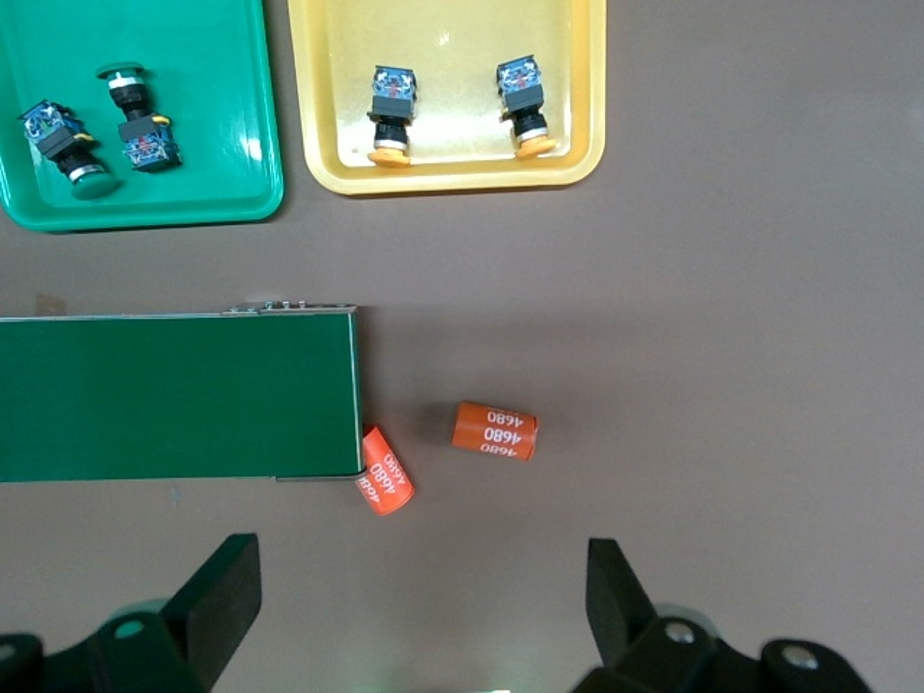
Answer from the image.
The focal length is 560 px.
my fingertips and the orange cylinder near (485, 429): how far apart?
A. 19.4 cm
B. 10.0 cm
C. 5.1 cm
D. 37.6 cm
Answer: D
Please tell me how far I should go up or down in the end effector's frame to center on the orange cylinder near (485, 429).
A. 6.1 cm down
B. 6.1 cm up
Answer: A
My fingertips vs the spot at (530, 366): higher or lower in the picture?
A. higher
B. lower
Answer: B
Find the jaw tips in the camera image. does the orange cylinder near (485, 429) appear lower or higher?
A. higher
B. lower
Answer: A
